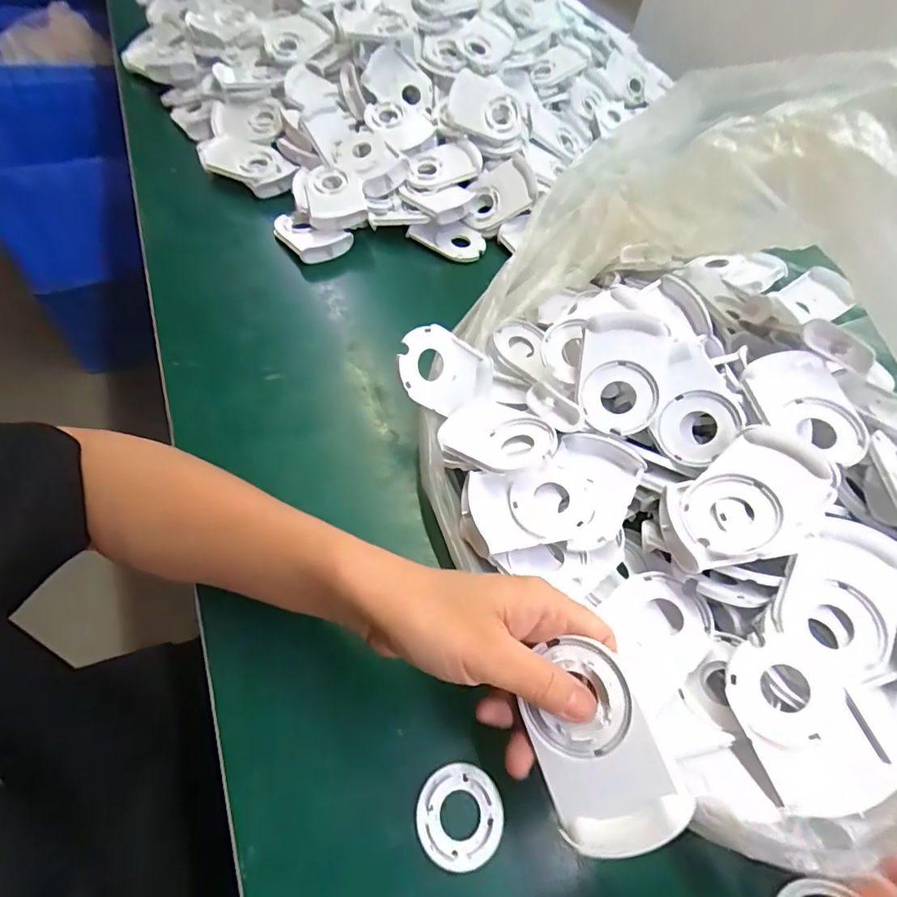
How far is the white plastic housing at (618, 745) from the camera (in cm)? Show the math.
Opposite edges: (538, 644), (648, 853)
Actual size ≈ 10.5 cm
Apparent size = √((648 − 538)² + (853 − 644)²) = 236 px
Focal length ≈ 500 px
Depth = focal length × actual size ÷ apparent size = 500 × 10.5 ÷ 236 = 22.2 cm
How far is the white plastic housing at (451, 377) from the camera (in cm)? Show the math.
Opposite edges: (404, 337), (488, 394)
Actual size ≈ 7.7 cm
Apparent size = √((488 − 404)² + (394 − 337)²) = 102 px
Depth = focal length × actual size ÷ apparent size = 500 × 7.7 ÷ 102 = 37.7 cm
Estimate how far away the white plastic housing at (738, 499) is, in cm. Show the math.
Opposite edges: (673, 560), (823, 452)
Actual size ≈ 11.2 cm
Apparent size = √((823 − 673)² + (560 − 452)²) = 185 px
Depth = focal length × actual size ÷ apparent size = 500 × 11.2 ÷ 185 = 30.3 cm
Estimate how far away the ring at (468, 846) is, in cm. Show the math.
Opposite edges: (459, 762), (459, 874)
Actual size ≈ 5.8 cm
Apparent size = 874 − 762 = 112 px
Depth = focal length × actual size ÷ apparent size = 500 × 5.8 ÷ 112 = 25.9 cm
